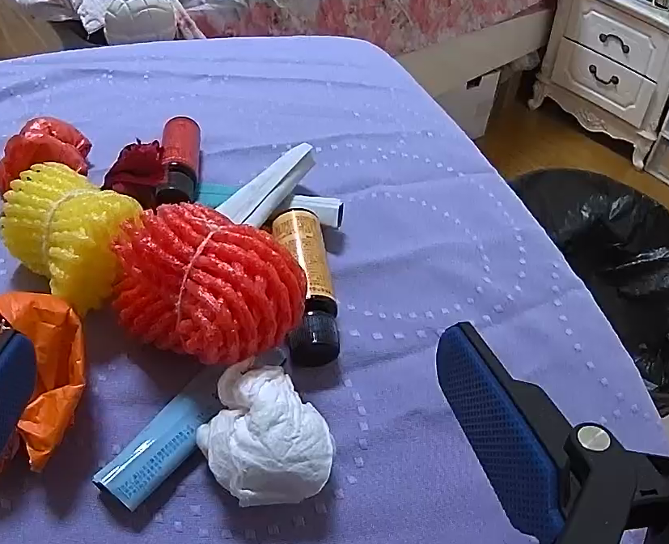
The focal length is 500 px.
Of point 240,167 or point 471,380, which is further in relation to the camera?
point 240,167

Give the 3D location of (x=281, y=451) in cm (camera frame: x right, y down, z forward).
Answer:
(-1.4, 5.3, 14.0)

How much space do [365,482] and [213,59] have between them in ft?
1.182

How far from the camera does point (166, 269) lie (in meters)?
0.159

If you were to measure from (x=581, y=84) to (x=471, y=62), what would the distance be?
0.657 m

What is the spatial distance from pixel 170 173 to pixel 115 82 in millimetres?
168

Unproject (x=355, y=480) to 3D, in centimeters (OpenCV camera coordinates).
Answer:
(1.0, 7.6, 17.0)

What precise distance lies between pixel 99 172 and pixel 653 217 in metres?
0.526

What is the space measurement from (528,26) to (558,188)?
4.410 ft

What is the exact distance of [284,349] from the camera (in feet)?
0.671

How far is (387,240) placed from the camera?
0.256 metres

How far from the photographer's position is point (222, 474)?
140 mm

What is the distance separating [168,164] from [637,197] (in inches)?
18.68

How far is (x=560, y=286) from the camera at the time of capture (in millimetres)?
246

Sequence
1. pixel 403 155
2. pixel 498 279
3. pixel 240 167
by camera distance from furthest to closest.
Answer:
pixel 403 155
pixel 240 167
pixel 498 279

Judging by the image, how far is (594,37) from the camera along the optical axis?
150.0 centimetres

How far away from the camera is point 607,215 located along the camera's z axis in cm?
47.1

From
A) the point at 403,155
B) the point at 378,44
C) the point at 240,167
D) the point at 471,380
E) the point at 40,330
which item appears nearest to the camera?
the point at 471,380

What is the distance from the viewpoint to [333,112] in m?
0.342

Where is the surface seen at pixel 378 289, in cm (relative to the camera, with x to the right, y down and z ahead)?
(2.1, 0.8, 23.3)

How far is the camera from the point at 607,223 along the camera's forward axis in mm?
471

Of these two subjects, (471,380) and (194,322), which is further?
(194,322)

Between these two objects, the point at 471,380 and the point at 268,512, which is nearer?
the point at 471,380
